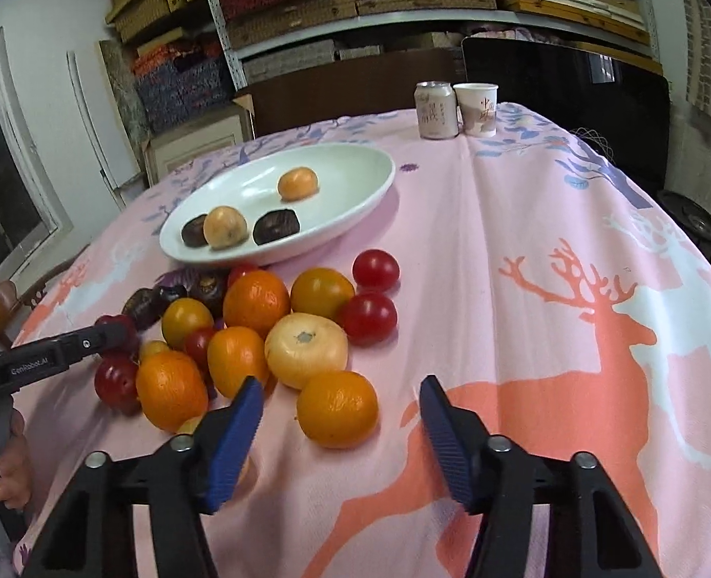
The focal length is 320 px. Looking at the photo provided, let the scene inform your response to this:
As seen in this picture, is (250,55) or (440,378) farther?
(250,55)

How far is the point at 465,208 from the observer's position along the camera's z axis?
269 millimetres

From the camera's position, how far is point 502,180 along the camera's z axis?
0.295 m

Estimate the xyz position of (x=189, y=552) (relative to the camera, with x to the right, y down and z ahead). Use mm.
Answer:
(-30, 48, 36)

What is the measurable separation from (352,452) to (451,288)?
11.8 cm

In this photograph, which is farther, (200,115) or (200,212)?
(200,115)

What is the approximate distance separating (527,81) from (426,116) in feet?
2.636

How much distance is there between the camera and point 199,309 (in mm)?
195

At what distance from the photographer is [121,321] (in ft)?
0.620

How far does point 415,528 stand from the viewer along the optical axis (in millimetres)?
97

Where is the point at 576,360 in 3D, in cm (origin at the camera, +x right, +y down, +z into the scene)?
(12.3, 3.8, 14.0)

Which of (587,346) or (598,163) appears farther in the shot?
(598,163)

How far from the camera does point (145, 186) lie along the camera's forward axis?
4.384 ft

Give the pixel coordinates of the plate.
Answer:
(340,207)

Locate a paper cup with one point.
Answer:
(478, 107)

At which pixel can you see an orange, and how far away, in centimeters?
(338, 410), 12.3 centimeters

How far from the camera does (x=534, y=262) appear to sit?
195mm

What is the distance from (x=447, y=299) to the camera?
19.0 centimetres

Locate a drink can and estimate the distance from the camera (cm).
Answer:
(435, 107), 40.7 cm

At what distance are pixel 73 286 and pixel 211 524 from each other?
42.2 centimetres

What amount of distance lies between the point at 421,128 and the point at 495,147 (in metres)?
0.127
